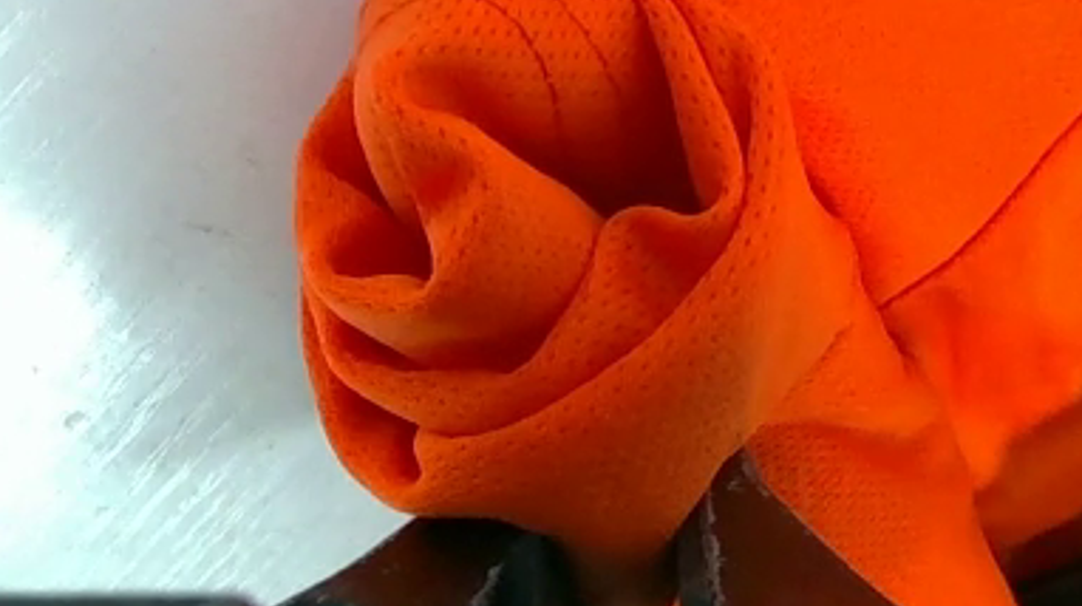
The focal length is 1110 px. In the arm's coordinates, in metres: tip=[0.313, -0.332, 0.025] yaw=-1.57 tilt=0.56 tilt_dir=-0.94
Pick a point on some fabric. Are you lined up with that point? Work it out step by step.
Fabric: pixel (1038, 60)
Where the gripper would land: (620, 385)
Error right in the image ≈ 0.060 m
Error up in the image ≈ 0.040 m
Image right, in the arm's axes = (cos(yaw), sin(yaw)) = (cos(-1.57), sin(-1.57)) = (0.001, -1.000)
Image up, in the arm's axes = (-sin(yaw), cos(yaw)) = (1.000, 0.001)
Move = error right × image right + error up × image up = 0.060 × (0.001, -1.000) + 0.040 × (1.000, 0.001) = (0.040, -0.060) m
Target = tip + move = (0.313, -0.332) + (0.040, -0.060) = (0.353, -0.392) m
Length of the move = √(0.040² + (-0.060)²) = 0.072 m
Lined up (within 0.02 m)? 0.072 ≥ 0.02, so no
